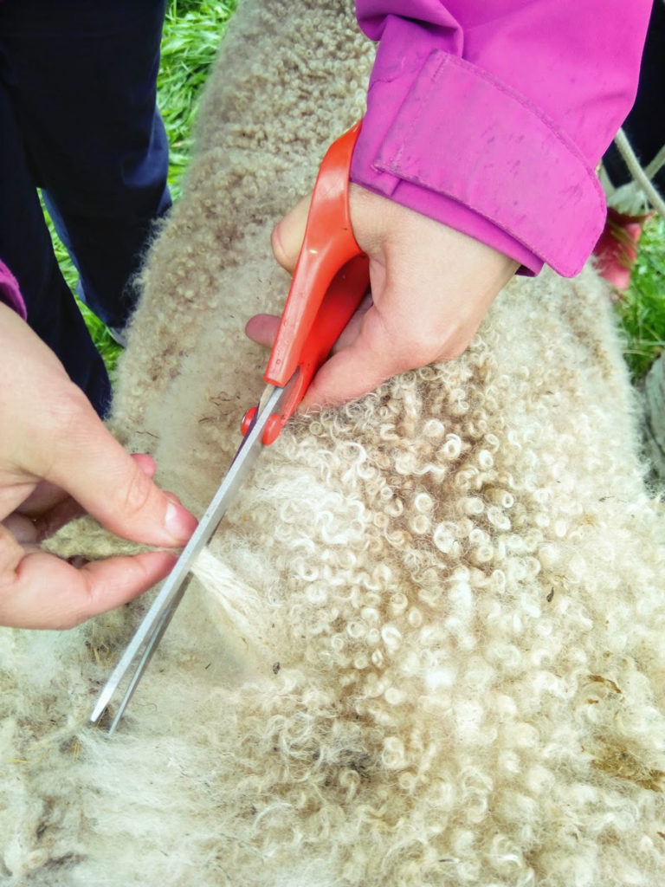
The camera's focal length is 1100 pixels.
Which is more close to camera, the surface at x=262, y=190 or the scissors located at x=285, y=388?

Of the surface at x=262, y=190 and the scissors located at x=285, y=388, the shallower in depth is the scissors located at x=285, y=388.

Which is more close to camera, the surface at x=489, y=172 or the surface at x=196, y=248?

Of the surface at x=489, y=172 and the surface at x=196, y=248, the shallower in depth is the surface at x=489, y=172.

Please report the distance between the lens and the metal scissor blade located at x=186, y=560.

Along the camera's viewing axis, the metal scissor blade located at x=186, y=560 is 33.5 cm out.

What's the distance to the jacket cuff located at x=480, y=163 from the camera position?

The jacket cuff located at x=480, y=163 has a depth from the camera of 33.3 cm.

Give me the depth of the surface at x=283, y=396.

Along the camera's viewing axis, the surface at x=283, y=396 is 35.8 cm out.

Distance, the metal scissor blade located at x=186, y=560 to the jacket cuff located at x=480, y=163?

The segment joining the metal scissor blade located at x=186, y=560 and the jacket cuff located at x=480, y=163 has a length of 15.0 cm.

